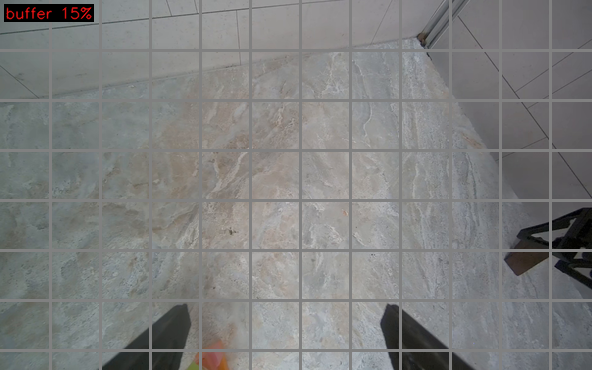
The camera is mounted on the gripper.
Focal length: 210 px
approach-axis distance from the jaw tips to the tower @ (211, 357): 6.1 cm.
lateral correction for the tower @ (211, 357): Left 7.5 cm.
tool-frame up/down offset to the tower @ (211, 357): Down 14.5 cm.
